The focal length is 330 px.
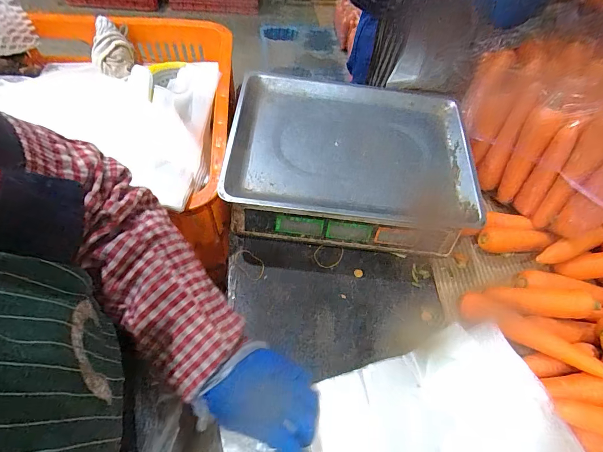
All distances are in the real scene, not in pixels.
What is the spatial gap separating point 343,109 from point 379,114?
5.7cm

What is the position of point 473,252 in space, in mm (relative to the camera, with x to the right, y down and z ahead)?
(262, 40, 487)

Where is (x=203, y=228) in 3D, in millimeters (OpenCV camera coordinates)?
(-146, 4, 498)

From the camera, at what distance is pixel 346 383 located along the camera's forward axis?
379 millimetres

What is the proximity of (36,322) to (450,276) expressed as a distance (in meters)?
0.46

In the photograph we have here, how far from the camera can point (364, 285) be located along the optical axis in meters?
0.46

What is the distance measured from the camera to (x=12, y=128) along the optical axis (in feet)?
0.77

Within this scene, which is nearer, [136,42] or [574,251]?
[574,251]

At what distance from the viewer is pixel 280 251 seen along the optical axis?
48.5 cm

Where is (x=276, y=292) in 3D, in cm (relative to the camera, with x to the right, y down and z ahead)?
(-3.3, 9.2, 45.0)

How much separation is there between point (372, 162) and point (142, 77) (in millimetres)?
362

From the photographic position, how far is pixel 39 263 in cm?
17.4

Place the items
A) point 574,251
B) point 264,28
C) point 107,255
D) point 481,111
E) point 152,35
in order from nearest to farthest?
point 107,255, point 574,251, point 481,111, point 152,35, point 264,28

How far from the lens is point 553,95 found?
394 millimetres

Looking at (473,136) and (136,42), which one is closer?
(473,136)

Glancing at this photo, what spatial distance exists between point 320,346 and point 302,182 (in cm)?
21.4

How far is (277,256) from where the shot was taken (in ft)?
1.57

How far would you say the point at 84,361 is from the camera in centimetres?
17.9

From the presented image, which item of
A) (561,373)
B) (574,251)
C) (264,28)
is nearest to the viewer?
(561,373)

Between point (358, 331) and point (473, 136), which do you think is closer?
point (358, 331)

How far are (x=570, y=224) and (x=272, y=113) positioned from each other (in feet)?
1.43

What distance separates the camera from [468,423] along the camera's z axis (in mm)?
343

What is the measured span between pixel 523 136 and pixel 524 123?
0.70 inches
